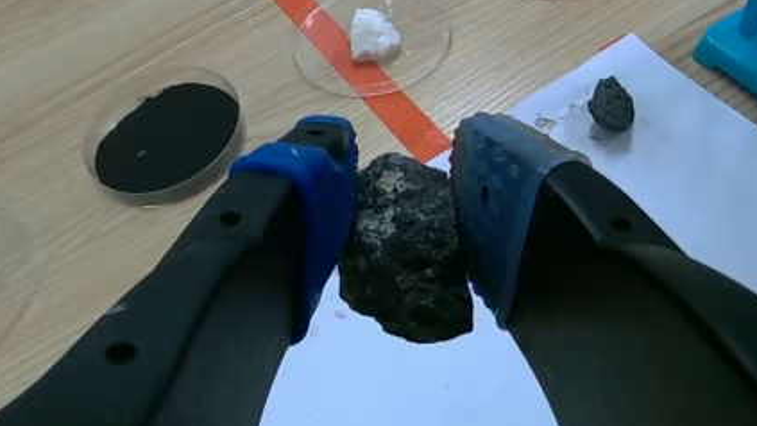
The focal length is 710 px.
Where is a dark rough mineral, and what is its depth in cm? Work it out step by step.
Position in the image: (399, 265)
Edges: (406, 158), (406, 339)
Size in pixels = 339 - 158 = 181 px
Physical size ≈ 3.9 cm
Depth = focal length * physical size / size in pixels = 710 * 3.9 / 181 = 15.3 cm
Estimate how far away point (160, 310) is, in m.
0.082
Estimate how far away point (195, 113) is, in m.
0.388
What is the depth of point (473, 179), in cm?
13.9
